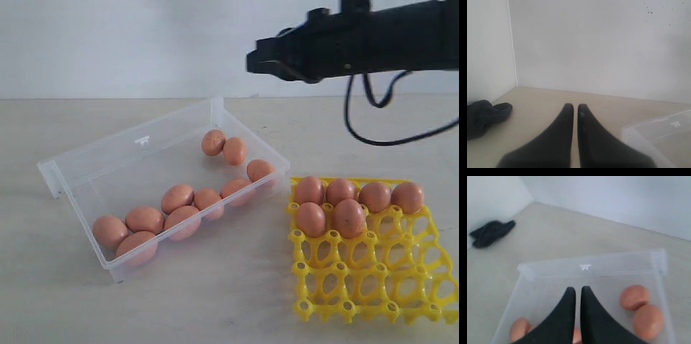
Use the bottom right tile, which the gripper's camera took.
**Does the point at (536, 204) fall at a range of less than 10 inches from the camera? Reply YES or NO.**
NO.

**Check which of the point at (573, 190) and the box floor at pixel (555, 284) is farther from the camera. Answer in a sentence.**
The point at (573, 190) is further away.

**How far away from the viewer does the point at (475, 239) sit in inches? Answer in a sentence.**
I'd say 29.2 inches.

**what depth is the point at (574, 213) at
Answer in inches. Tell me briefly.**
Roughly 26.2 inches from the viewpoint.

**Would you say the point at (555, 328) or the point at (539, 319) is farther from the camera? Tell me briefly.**
The point at (539, 319), by depth.

**Find the depth of the point at (491, 252). Answer in inches. Tell me briefly.**
Approximately 26.3 inches.

